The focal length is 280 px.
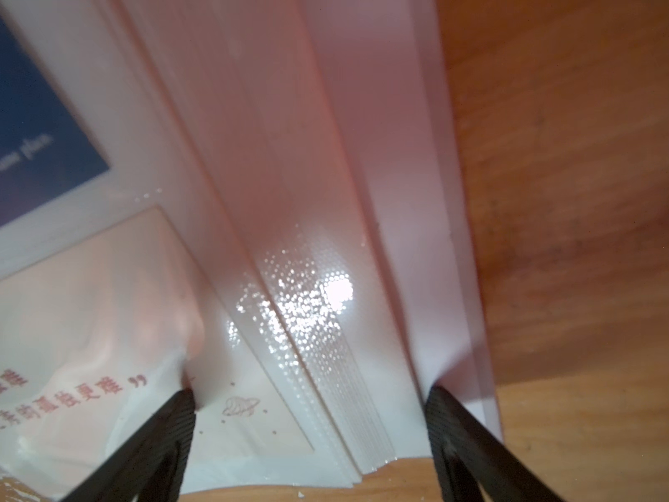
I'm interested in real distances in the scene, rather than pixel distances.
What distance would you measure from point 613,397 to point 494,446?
0.166 feet

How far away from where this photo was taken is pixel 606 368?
3.50 inches

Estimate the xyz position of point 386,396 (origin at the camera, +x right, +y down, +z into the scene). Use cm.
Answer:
(1.8, 4.9, 10.4)

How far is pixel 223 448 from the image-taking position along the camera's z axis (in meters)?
0.122

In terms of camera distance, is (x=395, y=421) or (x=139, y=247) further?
(x=395, y=421)

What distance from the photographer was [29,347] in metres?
0.085

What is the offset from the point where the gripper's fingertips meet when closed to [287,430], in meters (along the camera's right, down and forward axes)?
(-0.012, 0.019, 0.020)

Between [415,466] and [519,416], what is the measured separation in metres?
0.049

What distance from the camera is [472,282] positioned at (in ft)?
0.260

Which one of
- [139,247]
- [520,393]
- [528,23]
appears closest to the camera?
[528,23]

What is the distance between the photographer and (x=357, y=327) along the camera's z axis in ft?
0.292

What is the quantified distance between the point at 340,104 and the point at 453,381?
8.8 centimetres

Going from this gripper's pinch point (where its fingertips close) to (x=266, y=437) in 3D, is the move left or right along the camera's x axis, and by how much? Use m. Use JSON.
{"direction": "left", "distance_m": 0.022}

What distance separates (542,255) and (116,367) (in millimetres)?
132

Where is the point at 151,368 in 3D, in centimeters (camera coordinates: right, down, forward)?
(-6.3, 3.8, 9.2)

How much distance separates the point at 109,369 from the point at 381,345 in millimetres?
93

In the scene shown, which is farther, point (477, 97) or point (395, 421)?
point (395, 421)

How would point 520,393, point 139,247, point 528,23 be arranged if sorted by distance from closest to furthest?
point 528,23, point 139,247, point 520,393

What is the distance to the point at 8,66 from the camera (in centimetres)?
5.3

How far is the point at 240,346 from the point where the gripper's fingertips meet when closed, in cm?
3.2

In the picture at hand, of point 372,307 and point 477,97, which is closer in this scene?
point 477,97

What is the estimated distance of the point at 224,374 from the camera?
0.098m

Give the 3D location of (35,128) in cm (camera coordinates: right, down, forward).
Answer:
(-6.8, -2.6, 5.7)

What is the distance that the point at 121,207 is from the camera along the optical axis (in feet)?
0.220

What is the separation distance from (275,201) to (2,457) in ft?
0.559

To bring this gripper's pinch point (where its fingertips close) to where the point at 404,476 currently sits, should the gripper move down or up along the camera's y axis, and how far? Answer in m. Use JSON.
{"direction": "down", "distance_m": 0.044}

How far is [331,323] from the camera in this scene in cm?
8.8
